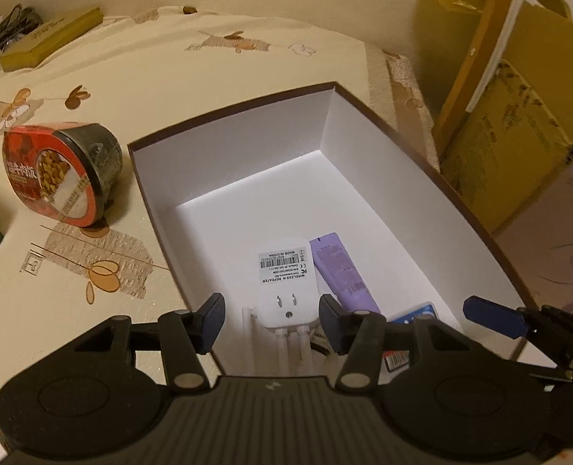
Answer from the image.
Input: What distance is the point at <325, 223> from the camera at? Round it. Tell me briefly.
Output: Its depth is about 0.34 meters.
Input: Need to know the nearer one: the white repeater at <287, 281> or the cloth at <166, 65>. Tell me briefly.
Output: That's the white repeater.
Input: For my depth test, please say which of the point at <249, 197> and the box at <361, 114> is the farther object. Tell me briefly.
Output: Probably the point at <249, 197>.
